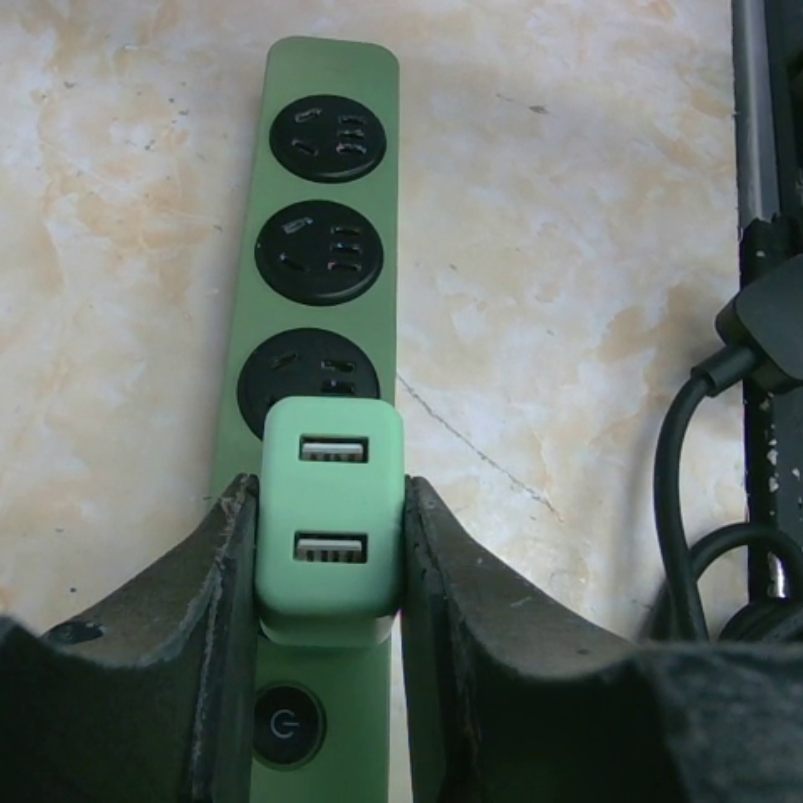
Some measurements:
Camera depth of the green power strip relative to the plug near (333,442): farther.
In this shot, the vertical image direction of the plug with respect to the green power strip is down.
